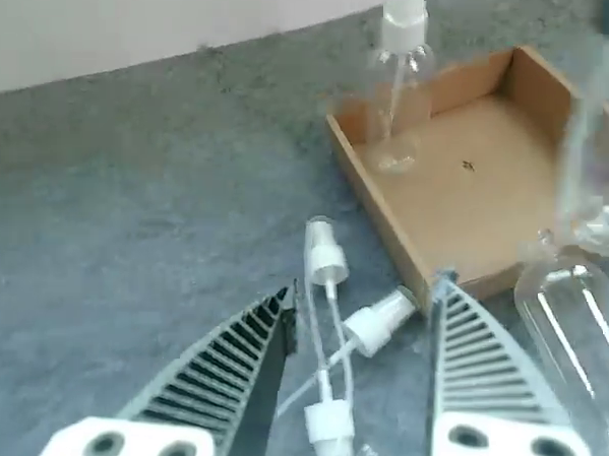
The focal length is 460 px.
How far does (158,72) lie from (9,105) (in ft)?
0.465

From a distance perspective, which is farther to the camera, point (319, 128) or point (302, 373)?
point (319, 128)

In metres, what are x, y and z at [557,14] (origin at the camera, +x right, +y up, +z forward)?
(0.223, 0.188, 0.402)

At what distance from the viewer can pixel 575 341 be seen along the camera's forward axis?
0.246m

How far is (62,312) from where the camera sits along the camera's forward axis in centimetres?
29.9

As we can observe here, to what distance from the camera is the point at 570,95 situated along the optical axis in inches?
11.70

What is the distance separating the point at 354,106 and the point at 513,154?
0.117 metres

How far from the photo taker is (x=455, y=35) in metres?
0.403

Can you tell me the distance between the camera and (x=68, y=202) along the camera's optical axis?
35.2cm

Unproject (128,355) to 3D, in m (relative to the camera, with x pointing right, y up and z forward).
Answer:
(-0.105, -0.076, 0.275)

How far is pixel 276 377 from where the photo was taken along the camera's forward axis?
11.6cm

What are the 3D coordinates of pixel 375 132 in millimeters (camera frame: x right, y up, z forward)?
(47, 63, 303)

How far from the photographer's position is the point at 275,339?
0.115m

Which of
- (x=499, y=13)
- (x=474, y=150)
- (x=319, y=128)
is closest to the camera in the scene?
(x=474, y=150)

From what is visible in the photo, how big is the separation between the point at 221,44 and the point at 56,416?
34.0 cm

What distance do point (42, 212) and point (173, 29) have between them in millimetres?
201

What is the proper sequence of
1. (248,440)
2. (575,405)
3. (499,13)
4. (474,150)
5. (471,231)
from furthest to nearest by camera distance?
(499,13) > (474,150) > (471,231) > (575,405) > (248,440)

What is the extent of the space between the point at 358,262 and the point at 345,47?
0.222 metres

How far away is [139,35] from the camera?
1.382 ft

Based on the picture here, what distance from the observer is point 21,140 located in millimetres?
400

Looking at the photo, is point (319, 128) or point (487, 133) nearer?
point (487, 133)

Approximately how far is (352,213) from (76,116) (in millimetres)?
268
